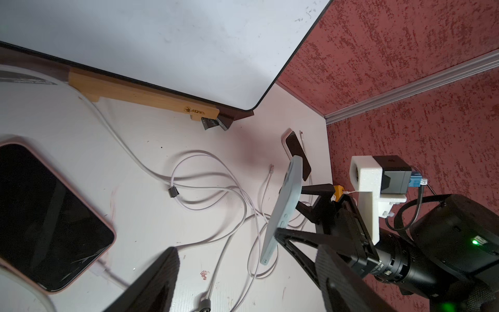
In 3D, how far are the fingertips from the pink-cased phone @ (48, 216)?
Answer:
The fingertips are 0.241 m from the pink-cased phone @ (48, 216).
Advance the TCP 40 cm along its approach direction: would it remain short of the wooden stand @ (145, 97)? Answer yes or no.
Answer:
no
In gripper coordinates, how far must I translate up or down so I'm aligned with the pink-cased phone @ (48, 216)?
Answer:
In the end effector's frame, the vertical correction needed to align with the pink-cased phone @ (48, 216) is 0.056 m down.
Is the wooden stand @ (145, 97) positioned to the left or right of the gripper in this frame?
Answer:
Left, that's it.
